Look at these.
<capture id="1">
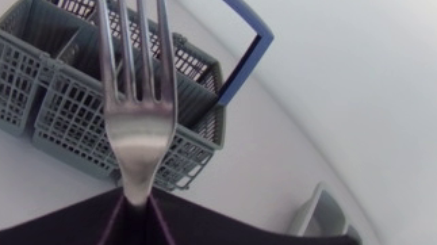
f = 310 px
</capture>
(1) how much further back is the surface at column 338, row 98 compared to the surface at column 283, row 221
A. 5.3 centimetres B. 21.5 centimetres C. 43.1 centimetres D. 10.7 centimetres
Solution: B
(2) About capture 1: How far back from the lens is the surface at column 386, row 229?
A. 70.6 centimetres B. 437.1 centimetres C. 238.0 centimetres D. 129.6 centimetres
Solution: A
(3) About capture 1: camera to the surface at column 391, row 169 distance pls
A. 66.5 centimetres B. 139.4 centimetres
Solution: A
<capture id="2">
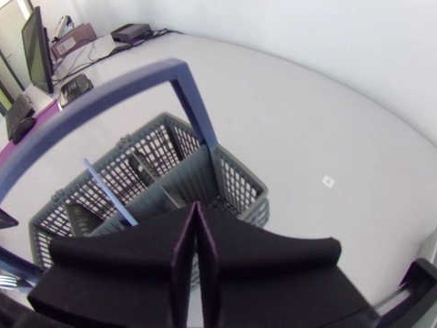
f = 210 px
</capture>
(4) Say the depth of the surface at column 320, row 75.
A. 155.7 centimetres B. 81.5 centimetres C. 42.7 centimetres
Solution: C
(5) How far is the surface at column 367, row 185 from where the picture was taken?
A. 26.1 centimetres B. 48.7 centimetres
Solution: A
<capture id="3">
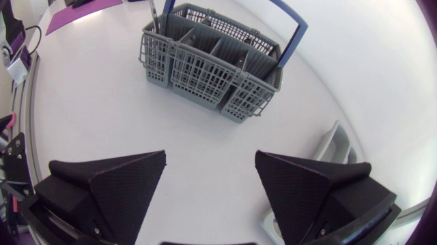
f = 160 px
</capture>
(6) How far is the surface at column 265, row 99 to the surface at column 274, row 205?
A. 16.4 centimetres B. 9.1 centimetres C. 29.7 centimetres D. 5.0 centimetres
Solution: A
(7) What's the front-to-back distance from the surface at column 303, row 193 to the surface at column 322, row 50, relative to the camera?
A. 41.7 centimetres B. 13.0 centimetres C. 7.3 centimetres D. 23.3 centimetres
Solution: A
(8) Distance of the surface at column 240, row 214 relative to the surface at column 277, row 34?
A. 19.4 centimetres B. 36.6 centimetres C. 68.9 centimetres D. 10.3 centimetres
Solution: C
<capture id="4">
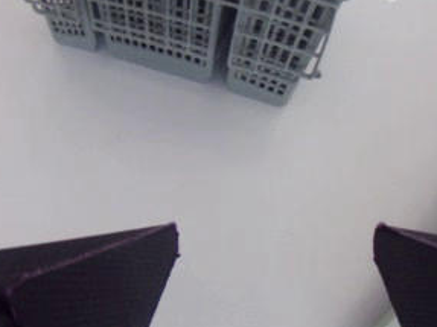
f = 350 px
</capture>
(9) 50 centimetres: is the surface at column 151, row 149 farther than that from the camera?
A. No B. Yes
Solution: A
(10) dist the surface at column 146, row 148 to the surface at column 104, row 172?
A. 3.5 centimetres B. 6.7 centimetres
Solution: A
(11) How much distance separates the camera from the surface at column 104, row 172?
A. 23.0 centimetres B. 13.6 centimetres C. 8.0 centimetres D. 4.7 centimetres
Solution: A
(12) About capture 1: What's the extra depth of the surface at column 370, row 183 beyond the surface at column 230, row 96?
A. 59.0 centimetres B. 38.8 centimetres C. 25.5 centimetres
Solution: B
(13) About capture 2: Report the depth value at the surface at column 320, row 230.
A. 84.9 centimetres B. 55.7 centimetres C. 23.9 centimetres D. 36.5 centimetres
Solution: C
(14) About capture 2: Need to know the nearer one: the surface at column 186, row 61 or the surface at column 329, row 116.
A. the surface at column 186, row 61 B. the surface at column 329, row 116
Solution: B
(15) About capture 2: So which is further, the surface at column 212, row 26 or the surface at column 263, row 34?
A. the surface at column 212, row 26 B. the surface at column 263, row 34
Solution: A
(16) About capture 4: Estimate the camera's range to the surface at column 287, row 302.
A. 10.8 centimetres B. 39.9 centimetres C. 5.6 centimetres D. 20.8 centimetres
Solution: D
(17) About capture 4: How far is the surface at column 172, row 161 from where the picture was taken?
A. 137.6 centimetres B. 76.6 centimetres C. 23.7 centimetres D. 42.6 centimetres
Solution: C
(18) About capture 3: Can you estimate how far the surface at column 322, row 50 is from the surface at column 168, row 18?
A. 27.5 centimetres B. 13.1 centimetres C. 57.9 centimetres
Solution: C
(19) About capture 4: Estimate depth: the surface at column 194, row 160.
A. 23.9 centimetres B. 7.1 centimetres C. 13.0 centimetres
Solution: A
